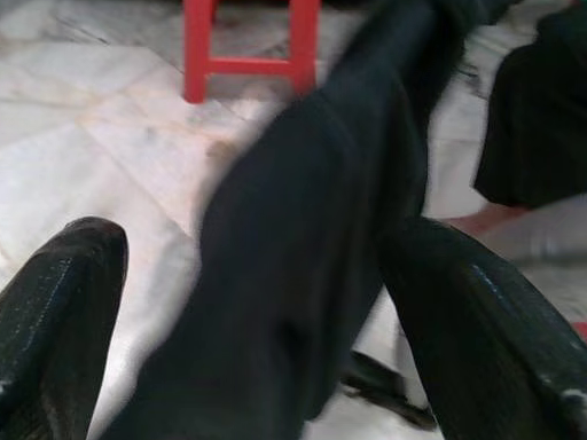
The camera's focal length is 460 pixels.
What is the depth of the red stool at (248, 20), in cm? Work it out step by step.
Actual size: about 29.6 cm
Edges: (186, 20), (317, 20)
Apparent size = 317 - 186 = 131 px
Distance from the camera = focal length * actual size / apparent size = 460 * 29.6 / 131 = 103.9 cm
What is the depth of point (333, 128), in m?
0.130
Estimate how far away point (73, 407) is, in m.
0.068
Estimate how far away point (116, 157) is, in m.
1.107
